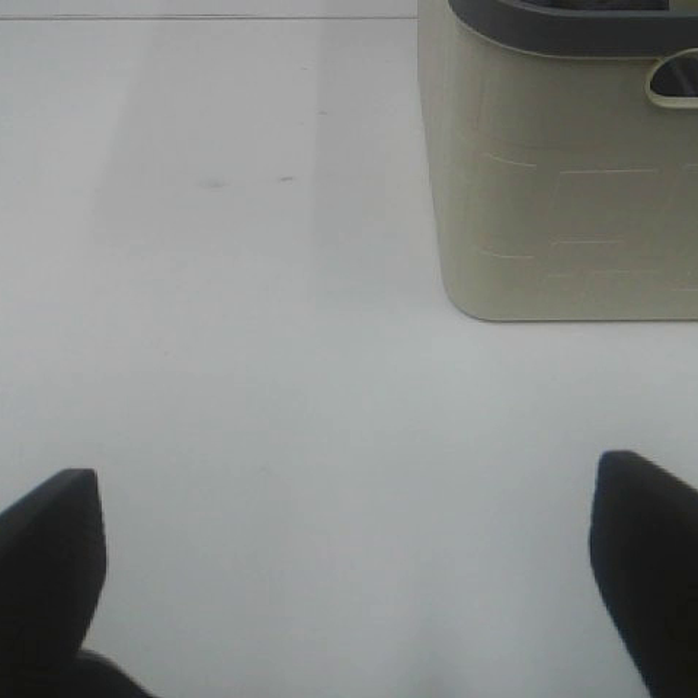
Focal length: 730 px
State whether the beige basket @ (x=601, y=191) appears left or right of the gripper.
right

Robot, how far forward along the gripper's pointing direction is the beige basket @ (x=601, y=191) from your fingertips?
10 in

